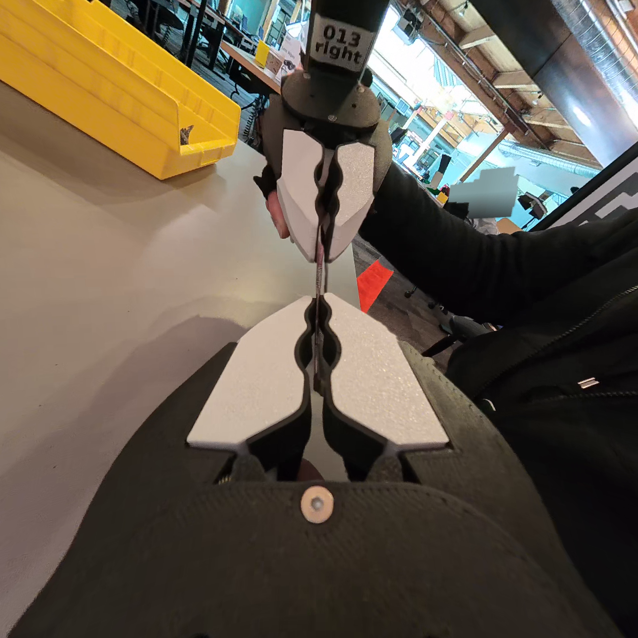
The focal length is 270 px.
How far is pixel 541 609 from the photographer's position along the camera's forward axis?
0.038 metres

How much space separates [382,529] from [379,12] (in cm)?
24.4

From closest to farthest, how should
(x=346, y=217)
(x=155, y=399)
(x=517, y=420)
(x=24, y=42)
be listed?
(x=346, y=217) → (x=155, y=399) → (x=517, y=420) → (x=24, y=42)

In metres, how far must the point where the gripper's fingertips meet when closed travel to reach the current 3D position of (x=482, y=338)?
0.346

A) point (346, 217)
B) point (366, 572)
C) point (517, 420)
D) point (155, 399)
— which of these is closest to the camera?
point (366, 572)

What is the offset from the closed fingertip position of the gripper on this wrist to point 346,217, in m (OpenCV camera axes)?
(0.017, -0.052, 0.022)

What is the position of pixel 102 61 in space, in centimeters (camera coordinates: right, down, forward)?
(-23.2, -27.7, 28.8)

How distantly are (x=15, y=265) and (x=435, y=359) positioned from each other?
89.76 inches

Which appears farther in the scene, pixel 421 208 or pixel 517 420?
pixel 421 208

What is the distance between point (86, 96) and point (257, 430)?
459 mm

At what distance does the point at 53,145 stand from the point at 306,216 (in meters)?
0.349

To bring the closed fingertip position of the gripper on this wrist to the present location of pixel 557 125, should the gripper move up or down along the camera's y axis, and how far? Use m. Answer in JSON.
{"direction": "up", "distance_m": 3.323}

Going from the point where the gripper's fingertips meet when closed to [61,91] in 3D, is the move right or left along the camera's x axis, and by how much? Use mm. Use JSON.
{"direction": "left", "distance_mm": 302}

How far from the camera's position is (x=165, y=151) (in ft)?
1.118

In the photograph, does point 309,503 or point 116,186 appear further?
point 116,186

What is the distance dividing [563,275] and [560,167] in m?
6.788

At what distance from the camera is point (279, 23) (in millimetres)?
4714

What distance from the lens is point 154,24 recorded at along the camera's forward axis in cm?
284.8

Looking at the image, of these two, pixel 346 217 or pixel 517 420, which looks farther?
pixel 517 420

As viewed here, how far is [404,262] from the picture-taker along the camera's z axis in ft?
1.219

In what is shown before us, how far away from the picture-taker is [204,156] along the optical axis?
0.408 m

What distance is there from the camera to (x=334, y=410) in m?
0.070

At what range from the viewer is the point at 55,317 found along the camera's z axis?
7.43 inches

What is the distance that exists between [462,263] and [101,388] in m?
0.409

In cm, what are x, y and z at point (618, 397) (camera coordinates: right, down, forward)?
(25.2, 6.6, 22.5)

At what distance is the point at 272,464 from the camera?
7.2 centimetres

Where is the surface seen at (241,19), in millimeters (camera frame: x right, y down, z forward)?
(-1328, -5104, 4560)
